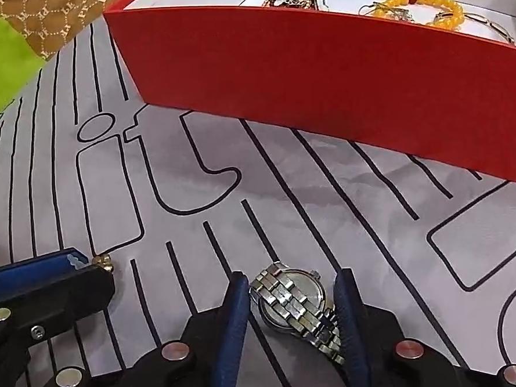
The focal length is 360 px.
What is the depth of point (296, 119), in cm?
16.7
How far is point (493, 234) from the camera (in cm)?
12.9
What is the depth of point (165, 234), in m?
0.15
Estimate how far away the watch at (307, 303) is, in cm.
12.6
